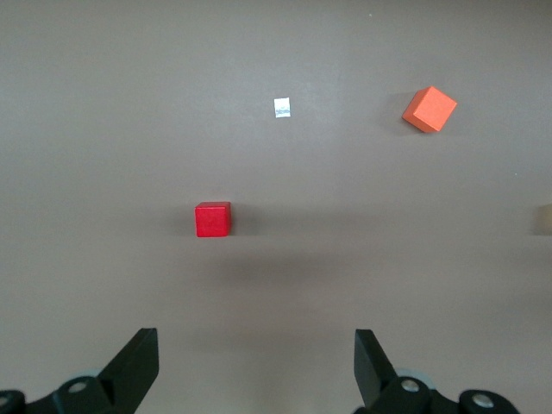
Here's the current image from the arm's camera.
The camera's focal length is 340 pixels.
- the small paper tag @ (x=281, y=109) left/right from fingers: Right: 0.014 meters
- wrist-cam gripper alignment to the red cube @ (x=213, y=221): Left: 0.092 meters / up: 0.014 meters
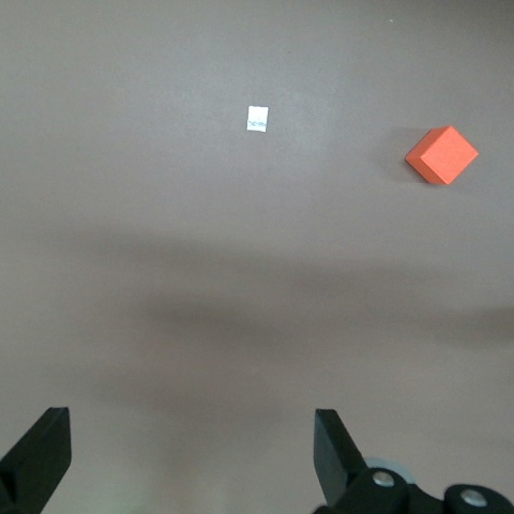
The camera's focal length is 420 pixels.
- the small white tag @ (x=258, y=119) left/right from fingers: Right: 0.059 meters
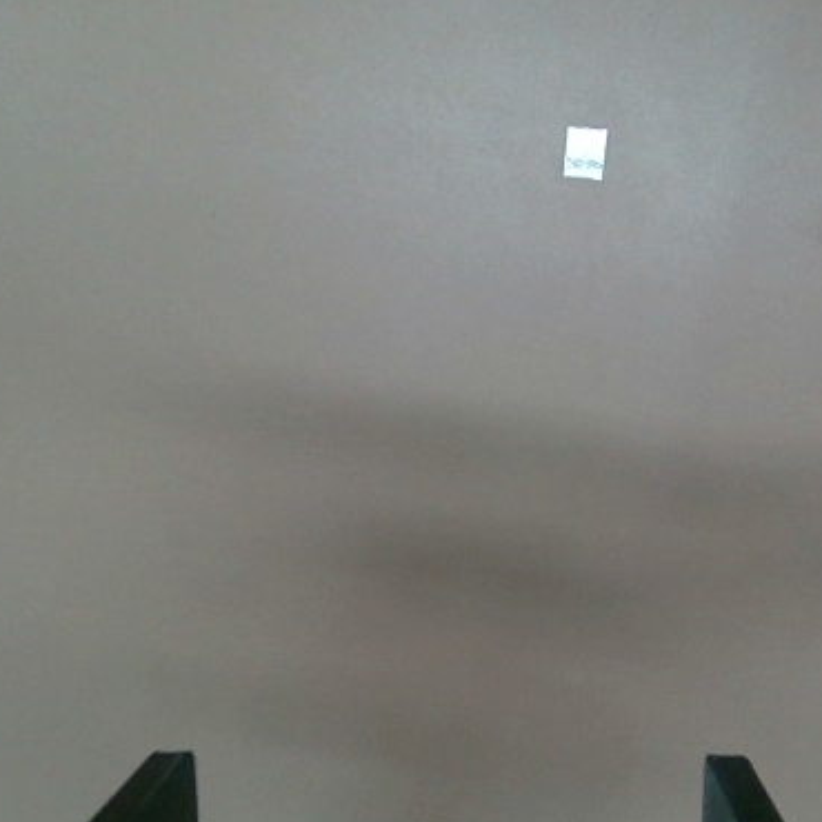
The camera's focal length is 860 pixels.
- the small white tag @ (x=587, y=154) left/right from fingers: Right: 0.059 meters
